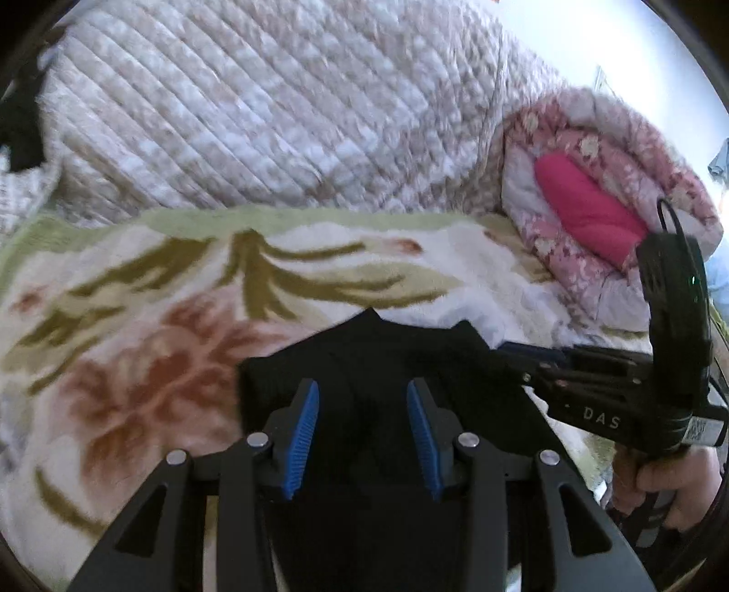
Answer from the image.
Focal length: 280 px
Would you say the quilted pale cover seen at [274, 105] lies more than 20 in from where the camera is? Answer yes or no. -> No.
The pants seen at [374, 360] or the spot at [306, 272]: which one is farther away from the camera? -> The spot at [306, 272].
Please tell me whether the spot at [529, 516] or the spot at [468, 170] is farther from the camera. -> The spot at [468, 170].
Could you estimate how far the spot at [461, 180] is from the camera, in inches? -> Roughly 18.5 in.
State how much farther from the camera the spot at [473, 114] is than the spot at [176, 308]. I need it in inches. -> Roughly 6.6 in.
The pants seen at [374, 360] is how far from the spot at [461, 180], in inches? -> Roughly 17.0 in.
From the camera's point of view, is the spot at [537, 174] more than 30 in away? Answer yes or no. -> No.
